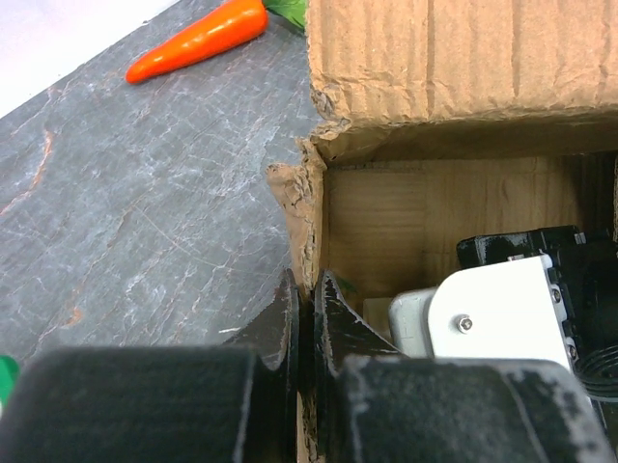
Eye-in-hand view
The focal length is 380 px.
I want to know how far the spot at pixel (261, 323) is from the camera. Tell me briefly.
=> About 9.4 centimeters.
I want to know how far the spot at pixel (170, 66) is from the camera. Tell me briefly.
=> About 42.4 centimeters.
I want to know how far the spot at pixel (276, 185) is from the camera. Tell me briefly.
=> About 13.3 centimeters.
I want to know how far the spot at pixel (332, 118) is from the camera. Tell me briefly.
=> About 12.1 centimeters.
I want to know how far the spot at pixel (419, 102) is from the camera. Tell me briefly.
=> About 11.9 centimeters.
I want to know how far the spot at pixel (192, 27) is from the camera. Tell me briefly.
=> About 42.0 centimeters.
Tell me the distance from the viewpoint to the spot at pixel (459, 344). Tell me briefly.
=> It's about 10.4 centimeters away.
